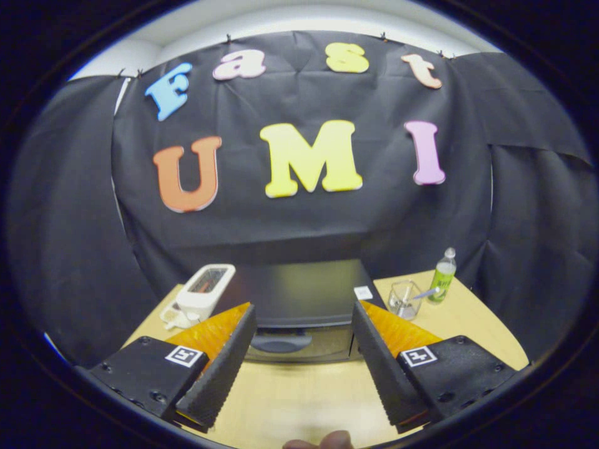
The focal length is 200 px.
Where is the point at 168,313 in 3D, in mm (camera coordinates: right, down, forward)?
(-433, 330, 488)

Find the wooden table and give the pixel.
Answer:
(301,399)

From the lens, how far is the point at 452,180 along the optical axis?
697 millimetres

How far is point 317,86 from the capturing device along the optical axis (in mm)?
638

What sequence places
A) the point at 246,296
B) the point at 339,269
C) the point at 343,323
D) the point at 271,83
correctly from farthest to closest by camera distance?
1. the point at 271,83
2. the point at 339,269
3. the point at 246,296
4. the point at 343,323

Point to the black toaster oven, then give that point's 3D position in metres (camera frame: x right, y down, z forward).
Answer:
(301, 299), at (0.002, 0.163, 0.356)

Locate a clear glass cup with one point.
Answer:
[404, 299]

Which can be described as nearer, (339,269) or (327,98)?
(339,269)

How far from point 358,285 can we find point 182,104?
102.2 cm

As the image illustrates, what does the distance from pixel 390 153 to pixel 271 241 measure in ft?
2.02

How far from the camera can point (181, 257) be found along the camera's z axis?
0.72 m

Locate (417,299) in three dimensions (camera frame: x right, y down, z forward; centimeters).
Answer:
(32.1, 23.5, 44.1)

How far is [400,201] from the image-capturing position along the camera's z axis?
2.369ft

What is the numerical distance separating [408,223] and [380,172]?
26.9 cm

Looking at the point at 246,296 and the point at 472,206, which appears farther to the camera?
the point at 472,206

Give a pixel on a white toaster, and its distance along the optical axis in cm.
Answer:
(204,290), 43.7 cm

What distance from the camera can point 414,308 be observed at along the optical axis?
1.456ft

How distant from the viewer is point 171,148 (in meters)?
0.65

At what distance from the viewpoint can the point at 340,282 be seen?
399 millimetres

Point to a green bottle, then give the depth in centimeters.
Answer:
[443,276], 44.4 centimeters

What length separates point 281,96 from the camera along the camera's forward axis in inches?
25.39

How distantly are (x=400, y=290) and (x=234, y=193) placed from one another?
0.67 meters
